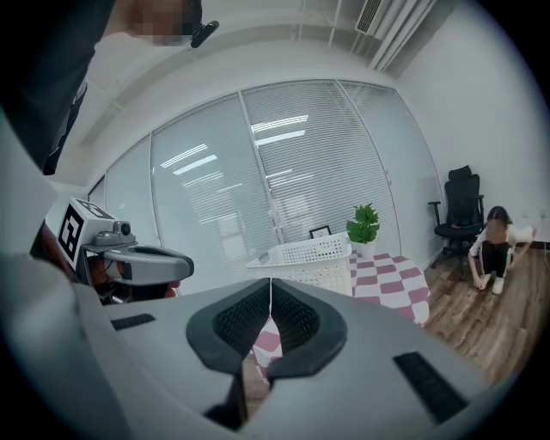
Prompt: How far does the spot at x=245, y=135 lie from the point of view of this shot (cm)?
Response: 101.7 centimeters.

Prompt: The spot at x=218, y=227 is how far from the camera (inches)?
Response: 39.5 inches.

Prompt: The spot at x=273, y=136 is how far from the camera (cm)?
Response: 100.9 centimeters.

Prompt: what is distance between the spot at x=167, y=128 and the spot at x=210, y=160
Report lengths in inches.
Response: 32.0 inches.

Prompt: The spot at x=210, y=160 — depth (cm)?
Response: 101.5 centimeters.

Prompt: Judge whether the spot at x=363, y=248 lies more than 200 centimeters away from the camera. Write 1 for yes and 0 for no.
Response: 0

